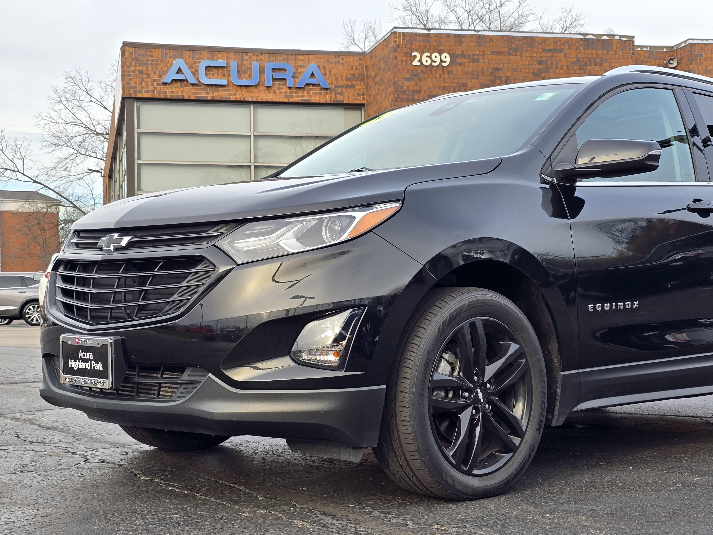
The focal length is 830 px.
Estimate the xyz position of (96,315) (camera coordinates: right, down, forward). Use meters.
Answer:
(-0.97, 0.18, 3.08)

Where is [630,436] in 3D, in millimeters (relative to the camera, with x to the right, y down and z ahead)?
(1486, 919, 4492)

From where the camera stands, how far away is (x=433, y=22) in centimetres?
4097

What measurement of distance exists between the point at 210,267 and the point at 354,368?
0.60m

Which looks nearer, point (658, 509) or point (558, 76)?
point (658, 509)

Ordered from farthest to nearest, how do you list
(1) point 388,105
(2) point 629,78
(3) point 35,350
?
(1) point 388,105 → (3) point 35,350 → (2) point 629,78

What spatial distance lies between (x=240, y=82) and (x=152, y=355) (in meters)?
17.7

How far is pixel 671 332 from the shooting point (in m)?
3.75

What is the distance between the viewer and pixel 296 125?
2023 cm

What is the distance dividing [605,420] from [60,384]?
3240mm

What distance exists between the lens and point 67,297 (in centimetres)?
330

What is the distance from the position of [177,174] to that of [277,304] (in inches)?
701

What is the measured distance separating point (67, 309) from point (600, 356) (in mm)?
2214

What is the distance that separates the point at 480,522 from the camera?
9.30ft

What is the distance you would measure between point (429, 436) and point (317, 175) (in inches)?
58.3

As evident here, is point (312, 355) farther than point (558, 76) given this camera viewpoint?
No

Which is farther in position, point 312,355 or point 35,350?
point 35,350

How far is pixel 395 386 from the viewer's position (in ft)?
9.53

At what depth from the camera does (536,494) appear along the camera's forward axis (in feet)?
10.6

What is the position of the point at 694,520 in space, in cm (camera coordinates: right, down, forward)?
(118, 88, 289)

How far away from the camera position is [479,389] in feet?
10.3

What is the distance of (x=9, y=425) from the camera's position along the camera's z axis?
195 inches

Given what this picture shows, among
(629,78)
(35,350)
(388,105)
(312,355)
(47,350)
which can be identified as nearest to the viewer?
(312,355)
